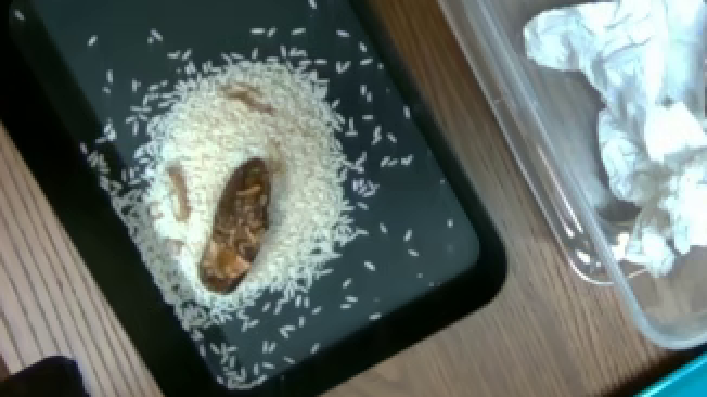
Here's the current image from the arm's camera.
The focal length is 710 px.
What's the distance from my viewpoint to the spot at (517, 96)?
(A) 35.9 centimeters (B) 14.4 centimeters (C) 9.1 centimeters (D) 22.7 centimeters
(A) 35.9 centimeters

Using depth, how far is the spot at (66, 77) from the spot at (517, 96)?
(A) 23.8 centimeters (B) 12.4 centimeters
(A) 23.8 centimeters

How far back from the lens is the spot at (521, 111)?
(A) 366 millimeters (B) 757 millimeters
(A) 366 millimeters

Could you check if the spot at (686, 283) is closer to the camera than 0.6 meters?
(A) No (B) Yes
(B) Yes

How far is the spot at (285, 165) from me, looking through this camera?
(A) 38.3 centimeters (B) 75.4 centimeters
(A) 38.3 centimeters

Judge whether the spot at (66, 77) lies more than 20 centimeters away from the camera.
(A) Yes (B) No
(A) Yes

